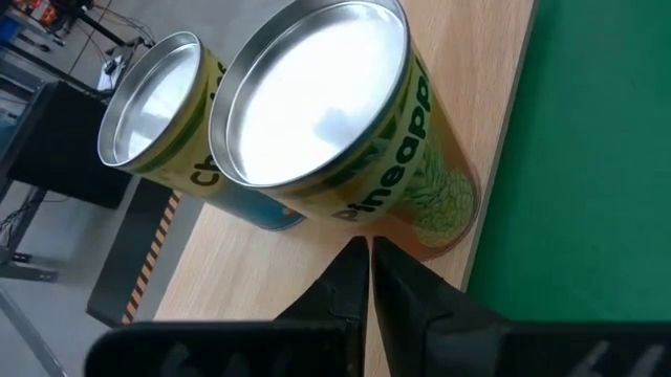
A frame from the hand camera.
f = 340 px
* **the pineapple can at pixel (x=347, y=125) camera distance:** 8.4 cm
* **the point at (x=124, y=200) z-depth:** 228.5 cm
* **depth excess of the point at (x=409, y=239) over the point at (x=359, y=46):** 3.7 cm
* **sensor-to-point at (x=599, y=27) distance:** 20.5 cm
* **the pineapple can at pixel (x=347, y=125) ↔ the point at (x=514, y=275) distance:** 14.6 cm
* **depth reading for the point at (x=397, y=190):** 10.0 cm
